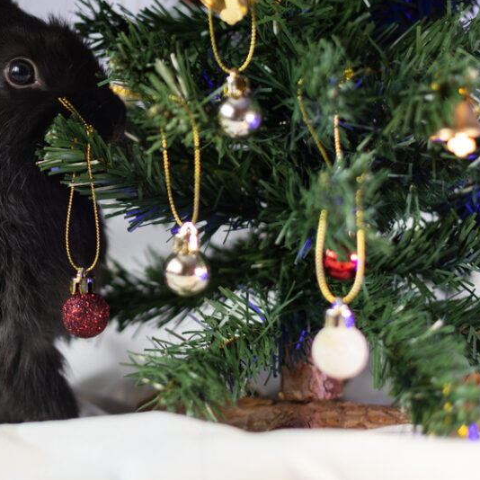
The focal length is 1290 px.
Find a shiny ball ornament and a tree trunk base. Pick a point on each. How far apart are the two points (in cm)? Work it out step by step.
Shiny ball ornament: at (339, 345), depth ~ 45.4 cm
Tree trunk base: at (309, 413), depth ~ 56.0 cm
Offset across the image ~ 4.8 cm
Depth offset = 56.0 - 45.4 = 10.6 cm
Total distance = sqrt(offset across the image**2 + depth offset**2) = sqrt(4.8**2 + 10.6**2) = 11.6 cm
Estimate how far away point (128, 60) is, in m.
0.51
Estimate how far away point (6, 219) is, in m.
0.54
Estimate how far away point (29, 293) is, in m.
0.54
